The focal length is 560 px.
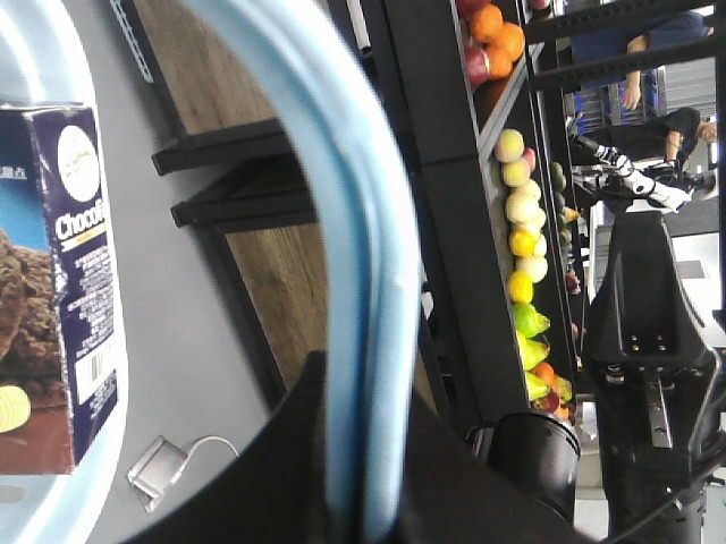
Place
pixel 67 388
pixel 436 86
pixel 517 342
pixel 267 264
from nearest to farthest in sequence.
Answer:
pixel 67 388, pixel 436 86, pixel 517 342, pixel 267 264

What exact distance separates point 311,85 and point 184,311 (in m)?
1.221

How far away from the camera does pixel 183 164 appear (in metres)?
1.182

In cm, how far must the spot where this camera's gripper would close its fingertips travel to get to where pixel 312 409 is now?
3.7

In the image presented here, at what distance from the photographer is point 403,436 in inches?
2.86

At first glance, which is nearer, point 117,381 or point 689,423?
point 117,381

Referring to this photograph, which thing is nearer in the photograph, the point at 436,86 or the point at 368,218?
the point at 368,218

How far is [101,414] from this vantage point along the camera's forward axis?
23.1 cm

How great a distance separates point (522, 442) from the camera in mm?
389

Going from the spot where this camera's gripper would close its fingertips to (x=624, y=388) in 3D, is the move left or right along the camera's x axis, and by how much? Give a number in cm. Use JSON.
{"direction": "right", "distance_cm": 15.5}

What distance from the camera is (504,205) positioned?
1.093m

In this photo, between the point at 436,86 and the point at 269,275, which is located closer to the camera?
the point at 436,86

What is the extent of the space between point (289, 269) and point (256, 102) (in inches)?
14.72

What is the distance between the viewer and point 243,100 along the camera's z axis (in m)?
1.200

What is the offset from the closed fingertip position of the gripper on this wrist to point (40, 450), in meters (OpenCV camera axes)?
(-0.115, 0.045, 0.087)

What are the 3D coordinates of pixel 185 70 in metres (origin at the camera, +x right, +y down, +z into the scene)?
(-0.340, -0.366, 1.160)

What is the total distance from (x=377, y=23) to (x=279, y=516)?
930 mm

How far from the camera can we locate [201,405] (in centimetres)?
125.5

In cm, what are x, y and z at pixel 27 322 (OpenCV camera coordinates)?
(-11.9, 2.8, 20.8)

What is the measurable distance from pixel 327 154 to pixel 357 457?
0.040 metres

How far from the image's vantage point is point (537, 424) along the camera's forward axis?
410 millimetres

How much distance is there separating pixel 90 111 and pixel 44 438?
12.4cm

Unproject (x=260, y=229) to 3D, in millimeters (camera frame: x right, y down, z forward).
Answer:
(-194, -39, 1208)

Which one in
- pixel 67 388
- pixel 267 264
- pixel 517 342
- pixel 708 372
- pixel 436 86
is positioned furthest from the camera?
pixel 267 264

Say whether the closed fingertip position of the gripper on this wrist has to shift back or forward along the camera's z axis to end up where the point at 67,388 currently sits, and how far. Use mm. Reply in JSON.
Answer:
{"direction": "forward", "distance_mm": 89}

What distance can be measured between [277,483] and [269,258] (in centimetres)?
120.9

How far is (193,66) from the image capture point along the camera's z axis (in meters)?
1.151
